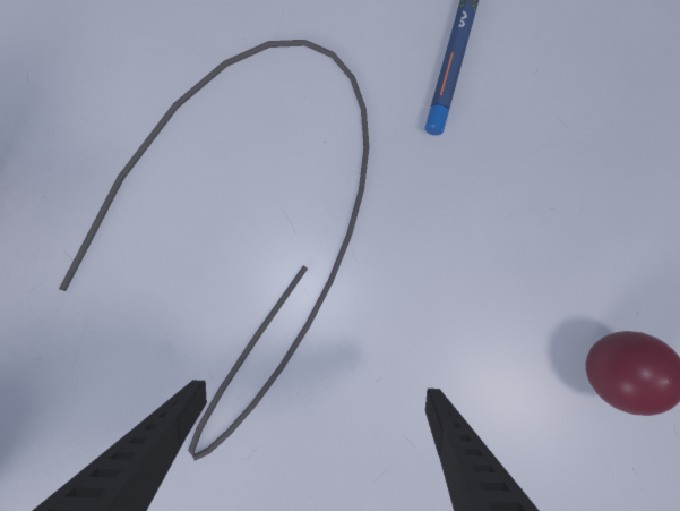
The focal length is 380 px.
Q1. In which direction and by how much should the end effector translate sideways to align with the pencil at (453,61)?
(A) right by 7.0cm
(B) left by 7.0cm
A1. (A) right by 7.0cm

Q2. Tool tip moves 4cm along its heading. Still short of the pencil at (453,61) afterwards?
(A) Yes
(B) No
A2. (A) Yes

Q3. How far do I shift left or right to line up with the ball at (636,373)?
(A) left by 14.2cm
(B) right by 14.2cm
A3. (B) right by 14.2cm

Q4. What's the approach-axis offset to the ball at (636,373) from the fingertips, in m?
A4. 0.021m.

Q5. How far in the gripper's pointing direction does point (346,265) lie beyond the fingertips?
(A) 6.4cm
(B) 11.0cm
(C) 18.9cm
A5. (A) 6.4cm

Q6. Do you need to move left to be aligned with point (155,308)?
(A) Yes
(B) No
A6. (A) Yes

